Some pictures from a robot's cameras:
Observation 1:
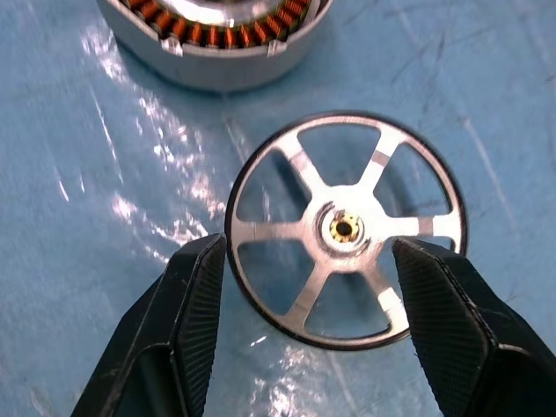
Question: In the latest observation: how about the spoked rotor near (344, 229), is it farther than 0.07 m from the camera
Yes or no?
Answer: Yes

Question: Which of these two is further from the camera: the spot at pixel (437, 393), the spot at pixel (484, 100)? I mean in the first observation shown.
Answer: The spot at pixel (484, 100)

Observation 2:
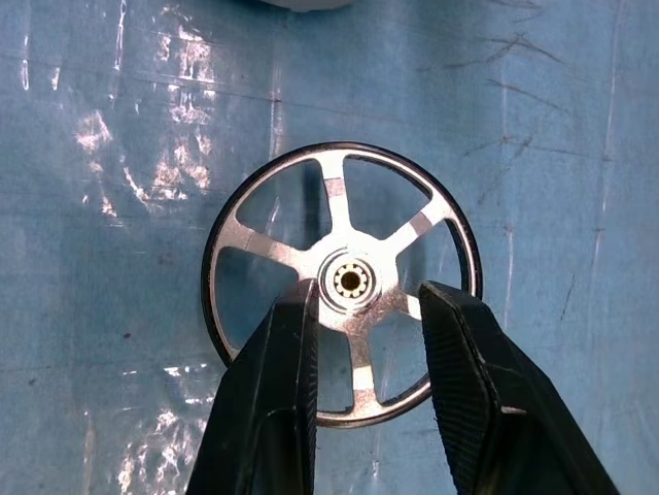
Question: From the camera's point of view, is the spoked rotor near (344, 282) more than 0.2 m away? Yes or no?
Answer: No

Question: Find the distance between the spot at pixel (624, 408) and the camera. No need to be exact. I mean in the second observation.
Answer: Around 0.21 m

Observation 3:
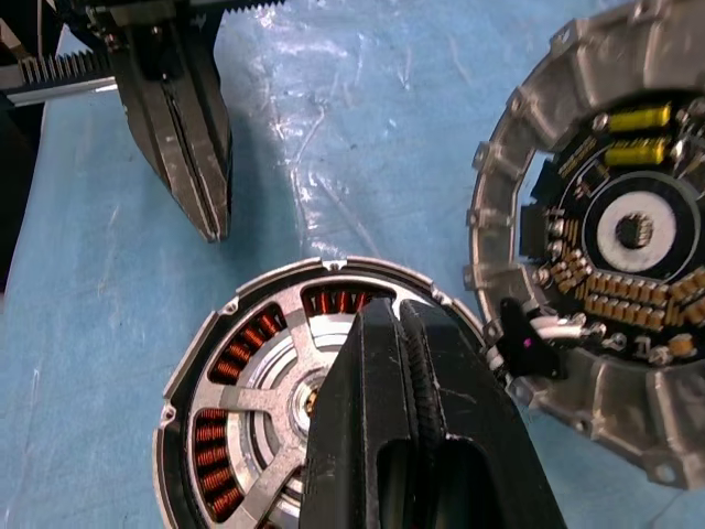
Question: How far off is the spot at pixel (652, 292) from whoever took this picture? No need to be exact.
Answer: Around 0.08 m

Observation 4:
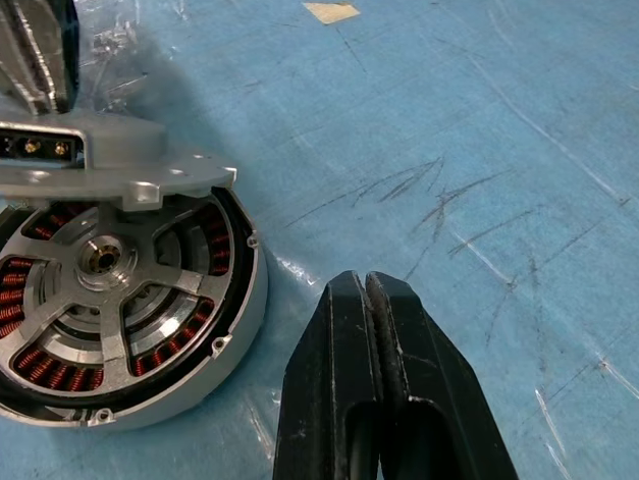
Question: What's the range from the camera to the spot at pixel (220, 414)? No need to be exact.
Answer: Around 0.13 m

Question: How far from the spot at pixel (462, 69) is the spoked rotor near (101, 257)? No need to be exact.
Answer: Around 0.20 m

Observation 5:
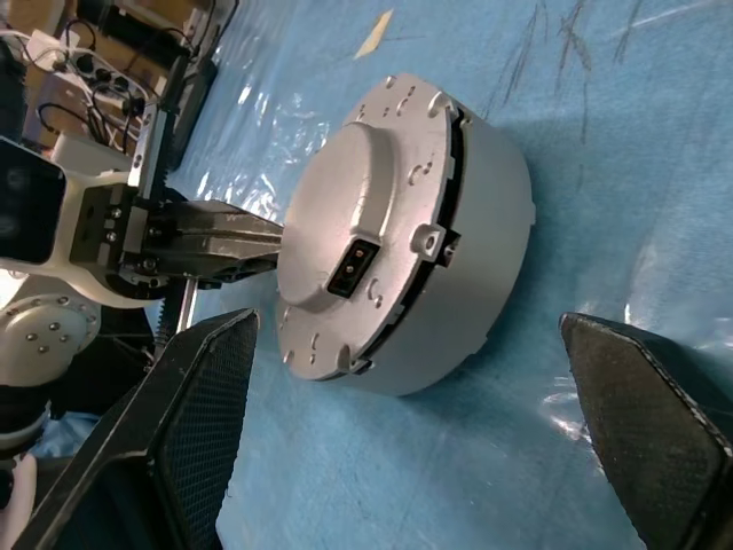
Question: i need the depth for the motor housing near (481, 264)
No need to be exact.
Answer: Around 0.10 m

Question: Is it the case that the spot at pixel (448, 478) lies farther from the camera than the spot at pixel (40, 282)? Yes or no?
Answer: No

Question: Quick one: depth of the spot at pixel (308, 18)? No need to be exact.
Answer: Around 0.37 m

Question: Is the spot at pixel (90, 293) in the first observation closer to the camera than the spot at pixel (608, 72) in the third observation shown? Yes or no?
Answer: No

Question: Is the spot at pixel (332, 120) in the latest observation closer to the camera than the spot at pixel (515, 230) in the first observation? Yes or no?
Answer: No

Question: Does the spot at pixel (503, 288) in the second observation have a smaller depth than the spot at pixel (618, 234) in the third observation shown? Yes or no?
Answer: No

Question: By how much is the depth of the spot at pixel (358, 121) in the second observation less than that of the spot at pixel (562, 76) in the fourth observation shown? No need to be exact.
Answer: 0.07 m

